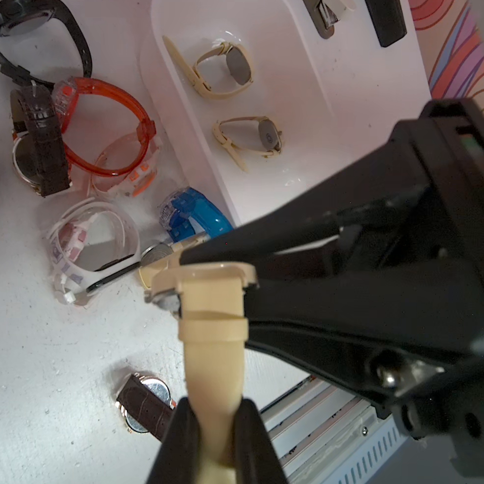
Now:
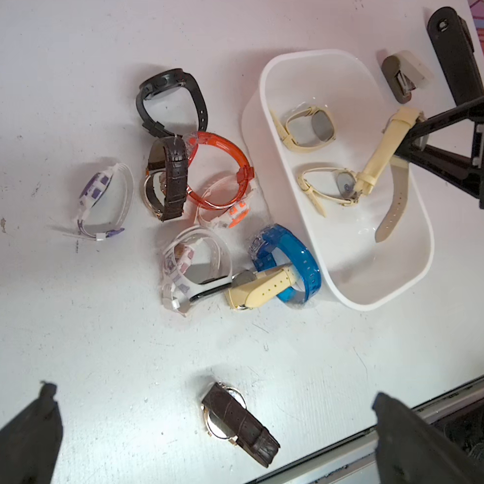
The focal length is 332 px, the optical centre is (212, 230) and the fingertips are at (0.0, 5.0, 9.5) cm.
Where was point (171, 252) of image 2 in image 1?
[55, 235]
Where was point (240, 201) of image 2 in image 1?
[142, 163]
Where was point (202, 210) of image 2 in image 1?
[96, 177]
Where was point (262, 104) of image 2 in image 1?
[156, 40]
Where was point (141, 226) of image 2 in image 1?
[15, 205]
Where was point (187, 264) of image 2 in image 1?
[78, 248]
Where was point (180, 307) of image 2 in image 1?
[76, 301]
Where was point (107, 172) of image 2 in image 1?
out of view
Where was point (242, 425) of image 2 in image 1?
[159, 423]
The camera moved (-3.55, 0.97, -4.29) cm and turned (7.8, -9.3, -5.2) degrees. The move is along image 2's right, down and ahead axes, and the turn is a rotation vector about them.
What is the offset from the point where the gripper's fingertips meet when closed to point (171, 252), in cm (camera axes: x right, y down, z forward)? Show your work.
Same point in image 1: (55, 235)
Lens distortion: small
Without the rotation = (55, 235) rotated by (-7.8, 9.3, 5.2) degrees = (114, 268)
Shift in x = 114 - 171 = -57 px
Pixels from centre = 114 - 212 = -98 px
Depth = (focal length * move right - pixels from centre * move ahead) / shift = (332 * (-3.55) - (-98) * (-4.29)) / (-57) = (-1178.6 - 420.42) / (-57) = -1599.02 / (-57) = 28.1 cm
Right of the camera ≈ -3.5 cm
Down from the camera ≈ 1.7 cm
From the fingertips = (right, down, depth) - fingertips = (-3.5, 1.7, 28.1) - (0.0, 5.0, 9.5) = (-3.5, -3.3, 18.6) cm
Between the fingers? no
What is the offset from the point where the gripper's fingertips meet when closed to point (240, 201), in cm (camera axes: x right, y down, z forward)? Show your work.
Same point in image 1: (142, 163)
Lens distortion: small
Without the rotation = (142, 163) rotated by (-7.8, 9.3, 5.2) degrees = (202, 207)
Shift in x = 202 - 240 = -38 px
Pixels from centre = 202 - 212 = -10 px
Depth = (focal length * move right - pixels from centre * move ahead) / shift = (332 * (-3.55) - (-10) * (-4.29)) / (-38) = (-1178.6 - 42.9) / (-38) = -1221.5 / (-38) = 32.1 cm
Right of the camera = (x - centre x) * depth / focal length = (240 - 212) * 32.1 / 332 = 2.7 cm
Down from the camera = (y - centre y) * depth / focal length = (201 - 230) * 32.1 / 332 = -2.8 cm
From the fingertips = (right, down, depth) - fingertips = (2.7, -2.8, 32.1) - (0.0, 5.0, 9.5) = (2.7, -7.8, 22.6) cm
Between the fingers? no
